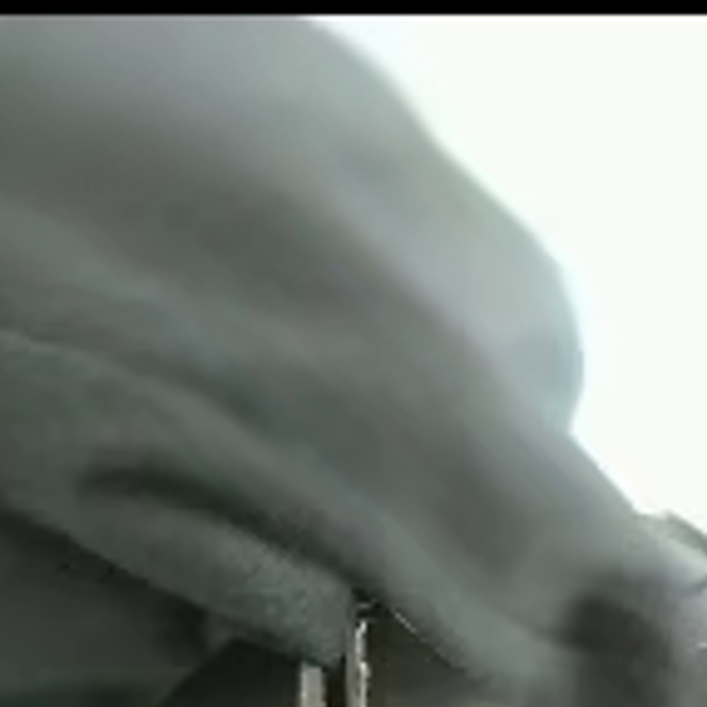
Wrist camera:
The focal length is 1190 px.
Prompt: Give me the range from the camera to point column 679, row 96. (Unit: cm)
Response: around 70.0 cm

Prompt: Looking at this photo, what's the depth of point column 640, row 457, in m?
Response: around 0.717 m

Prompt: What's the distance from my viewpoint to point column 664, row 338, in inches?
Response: around 29.0 in

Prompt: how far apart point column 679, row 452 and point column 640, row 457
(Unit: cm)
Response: around 10.2 cm

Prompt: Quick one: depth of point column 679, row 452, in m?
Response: around 0.806 m

